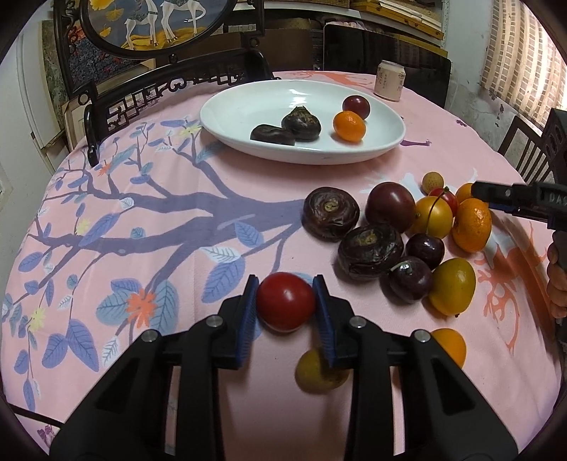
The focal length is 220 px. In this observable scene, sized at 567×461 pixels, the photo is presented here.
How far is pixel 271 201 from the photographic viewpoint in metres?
0.173

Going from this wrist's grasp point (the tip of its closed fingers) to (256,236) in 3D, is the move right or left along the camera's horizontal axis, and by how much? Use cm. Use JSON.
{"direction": "left", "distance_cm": 1.9}

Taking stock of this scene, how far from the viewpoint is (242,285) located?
12.8cm

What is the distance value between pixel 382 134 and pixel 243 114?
7.33 inches

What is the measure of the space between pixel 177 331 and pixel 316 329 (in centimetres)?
8.1

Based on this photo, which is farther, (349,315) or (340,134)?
(340,134)

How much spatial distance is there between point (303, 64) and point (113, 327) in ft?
4.079

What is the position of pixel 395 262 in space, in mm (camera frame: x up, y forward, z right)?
(-22, 113, 65)

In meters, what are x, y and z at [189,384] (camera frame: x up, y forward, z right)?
(-0.046, 0.046, -0.027)

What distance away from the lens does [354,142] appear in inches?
8.81

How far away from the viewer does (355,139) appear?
0.706 ft

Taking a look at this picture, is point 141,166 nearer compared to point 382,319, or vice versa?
point 382,319

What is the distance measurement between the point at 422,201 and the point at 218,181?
0.171 metres

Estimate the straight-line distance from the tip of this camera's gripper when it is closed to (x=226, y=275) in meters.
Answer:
0.035

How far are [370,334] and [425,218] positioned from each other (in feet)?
0.346

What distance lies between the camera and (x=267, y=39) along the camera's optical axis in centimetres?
78.9

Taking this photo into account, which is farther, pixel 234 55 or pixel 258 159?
pixel 234 55

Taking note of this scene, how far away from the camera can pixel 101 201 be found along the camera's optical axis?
0.585 feet

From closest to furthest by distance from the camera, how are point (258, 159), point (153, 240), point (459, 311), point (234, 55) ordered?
point (459, 311) → point (153, 240) → point (258, 159) → point (234, 55)

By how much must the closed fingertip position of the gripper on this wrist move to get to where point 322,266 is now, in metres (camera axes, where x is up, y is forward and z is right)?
(0.008, 0.007, 0.025)

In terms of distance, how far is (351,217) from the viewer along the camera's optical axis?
0.143m

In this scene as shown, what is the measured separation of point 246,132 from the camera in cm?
23.9

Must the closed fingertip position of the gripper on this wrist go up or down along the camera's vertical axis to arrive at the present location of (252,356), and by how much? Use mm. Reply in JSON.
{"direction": "down", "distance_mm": 36}

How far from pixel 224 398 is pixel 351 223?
0.133m

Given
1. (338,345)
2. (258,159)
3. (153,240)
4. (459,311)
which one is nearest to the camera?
(338,345)

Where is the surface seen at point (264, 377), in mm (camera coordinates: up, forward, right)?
(-80, 93, -10)

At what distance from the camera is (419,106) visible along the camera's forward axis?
0.375 meters
